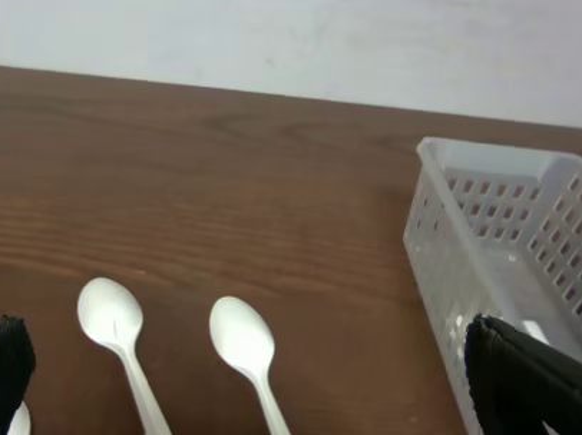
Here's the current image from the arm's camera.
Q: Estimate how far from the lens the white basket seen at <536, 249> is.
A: 37.4 cm.
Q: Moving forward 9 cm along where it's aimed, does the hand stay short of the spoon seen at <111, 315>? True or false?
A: True.
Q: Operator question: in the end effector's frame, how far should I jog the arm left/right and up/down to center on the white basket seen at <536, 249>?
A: 23.8 cm to the right, 14.4 cm down.
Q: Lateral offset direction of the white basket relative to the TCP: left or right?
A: Right.
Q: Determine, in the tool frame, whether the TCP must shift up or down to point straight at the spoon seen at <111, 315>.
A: Down.
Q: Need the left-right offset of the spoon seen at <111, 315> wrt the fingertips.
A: 8.2 cm to the left.
